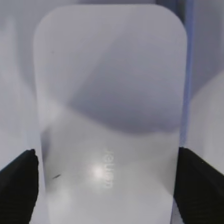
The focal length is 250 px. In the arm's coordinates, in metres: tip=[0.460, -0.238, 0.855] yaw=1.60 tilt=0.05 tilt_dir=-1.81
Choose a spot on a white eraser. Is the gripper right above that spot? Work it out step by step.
White eraser: pixel (109, 111)
Going straight down, the gripper lands at: (104, 164)
Offset right in the picture: about 0.001 m
Offset up in the picture: about 0.031 m
Picture right, in the arm's axes = (cos(yaw), sin(yaw)) = (cos(1.60), sin(1.60)) = (-0.029, 1.000)
Picture up, in the arm's axes = (-sin(yaw), cos(yaw)) = (-1.000, -0.029)
Move = offset right * picture right + offset up * picture up = 0.001 * (-0.029, 1.000) + 0.031 * (-1.000, -0.029) = (-0.031, 0.000) m
New position = tip + move = (0.460, -0.238) + (-0.031, 0.000) = (0.429, -0.238) m
Distance to move = sqrt((-0.031)^2 + 0.000^2) = 0.031 m
Lined up (within 0.02 m)? 0.031 >= 0.02, so no
